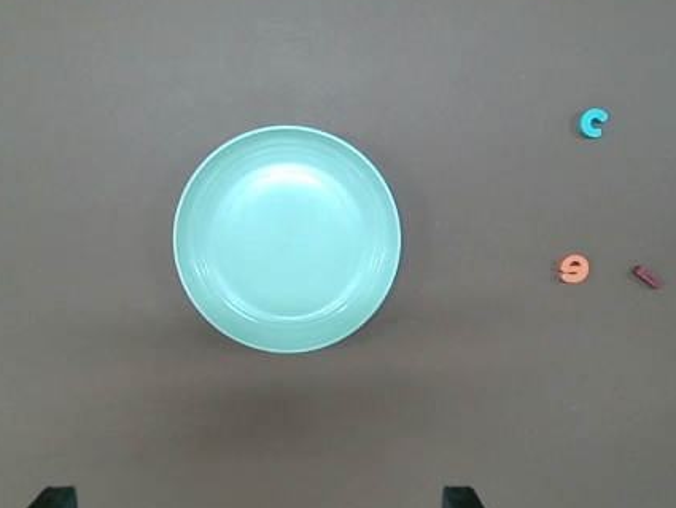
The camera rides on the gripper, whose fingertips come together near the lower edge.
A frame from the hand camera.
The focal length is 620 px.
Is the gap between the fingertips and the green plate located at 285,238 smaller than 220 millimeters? no
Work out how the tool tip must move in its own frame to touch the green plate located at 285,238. left 4 millimeters, up 53 millimeters, forward 394 millimeters
